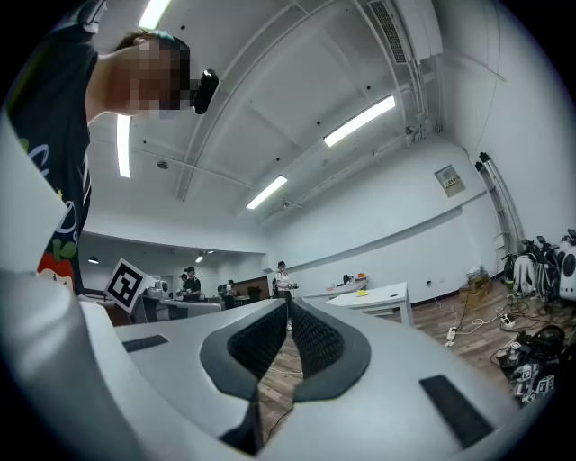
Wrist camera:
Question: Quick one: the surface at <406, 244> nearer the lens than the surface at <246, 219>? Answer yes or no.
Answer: yes

